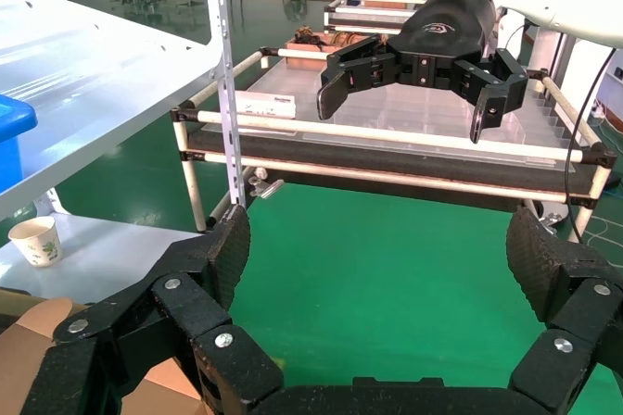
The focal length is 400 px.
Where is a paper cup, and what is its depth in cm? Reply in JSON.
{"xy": [37, 241], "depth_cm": 77.1}
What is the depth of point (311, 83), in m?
1.286
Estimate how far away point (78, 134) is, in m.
0.392
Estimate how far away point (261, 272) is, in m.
0.634
